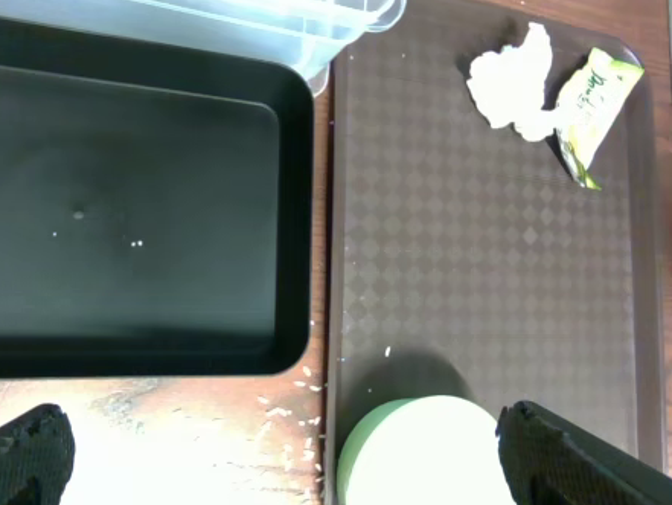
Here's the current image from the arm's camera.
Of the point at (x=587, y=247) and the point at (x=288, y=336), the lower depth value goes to the point at (x=288, y=336).
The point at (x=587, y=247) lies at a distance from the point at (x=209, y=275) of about 31.3 centimetres.
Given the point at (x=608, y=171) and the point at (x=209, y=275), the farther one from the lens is the point at (x=608, y=171).
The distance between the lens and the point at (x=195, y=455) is 29.5 centimetres.
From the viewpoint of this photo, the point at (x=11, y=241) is 26.3 centimetres away.
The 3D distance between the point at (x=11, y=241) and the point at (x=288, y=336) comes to 17.2 centimetres.
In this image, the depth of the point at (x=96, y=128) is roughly 28.6 centimetres.
